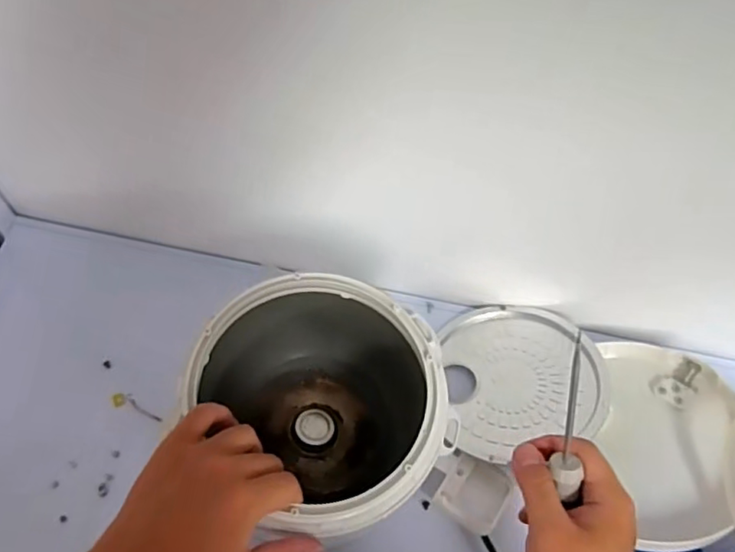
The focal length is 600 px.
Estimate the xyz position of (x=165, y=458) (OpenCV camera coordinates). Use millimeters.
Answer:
(-133, 120, 378)

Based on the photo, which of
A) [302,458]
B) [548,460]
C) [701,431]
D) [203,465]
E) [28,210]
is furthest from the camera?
[28,210]

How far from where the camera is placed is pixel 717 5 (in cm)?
68.9

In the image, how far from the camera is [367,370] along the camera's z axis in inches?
23.09

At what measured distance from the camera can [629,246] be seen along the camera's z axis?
0.79m

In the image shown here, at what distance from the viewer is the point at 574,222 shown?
812 mm

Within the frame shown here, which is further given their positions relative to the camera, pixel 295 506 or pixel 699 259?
pixel 699 259

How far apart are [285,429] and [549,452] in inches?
8.84

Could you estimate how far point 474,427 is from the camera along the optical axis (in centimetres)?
61.4

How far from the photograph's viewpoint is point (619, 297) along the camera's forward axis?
0.80 m

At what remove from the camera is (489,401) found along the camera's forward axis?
631 mm

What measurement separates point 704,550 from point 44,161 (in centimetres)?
80.5

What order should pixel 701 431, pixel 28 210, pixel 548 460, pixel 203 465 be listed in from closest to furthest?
pixel 203 465 < pixel 548 460 < pixel 701 431 < pixel 28 210

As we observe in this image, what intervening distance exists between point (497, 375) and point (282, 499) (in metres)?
0.34

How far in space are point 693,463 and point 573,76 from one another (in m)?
0.47

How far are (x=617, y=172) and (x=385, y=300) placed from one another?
1.464ft

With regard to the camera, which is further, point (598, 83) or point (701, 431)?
point (598, 83)

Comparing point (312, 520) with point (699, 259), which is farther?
point (699, 259)

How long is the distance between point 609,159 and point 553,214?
9.5 cm

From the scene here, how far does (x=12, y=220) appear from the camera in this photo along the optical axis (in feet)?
2.31

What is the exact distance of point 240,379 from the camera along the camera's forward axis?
551 millimetres

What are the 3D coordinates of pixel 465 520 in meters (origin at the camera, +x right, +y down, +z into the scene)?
(0.091, 0.232, 0.568)

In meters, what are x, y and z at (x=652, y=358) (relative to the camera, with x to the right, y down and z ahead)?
(0.300, 0.089, 0.656)
